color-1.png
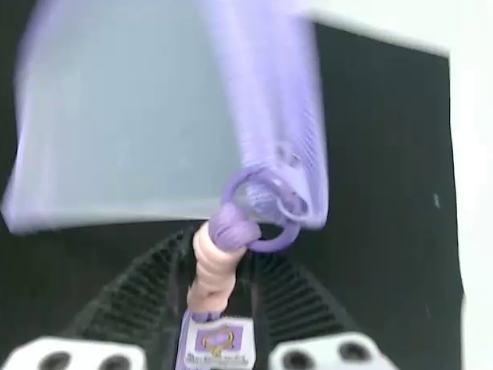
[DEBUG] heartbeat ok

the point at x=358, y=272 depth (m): 0.295
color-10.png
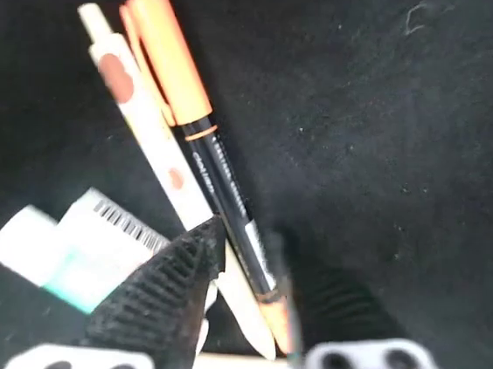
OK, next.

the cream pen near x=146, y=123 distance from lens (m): 0.132
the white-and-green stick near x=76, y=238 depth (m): 0.142
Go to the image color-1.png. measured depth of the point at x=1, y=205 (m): 0.221
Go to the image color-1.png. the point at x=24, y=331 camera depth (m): 0.219
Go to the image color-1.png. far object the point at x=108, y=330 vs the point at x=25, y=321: point at x=25, y=321
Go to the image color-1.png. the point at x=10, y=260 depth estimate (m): 0.220
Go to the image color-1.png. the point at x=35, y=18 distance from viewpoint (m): 0.234
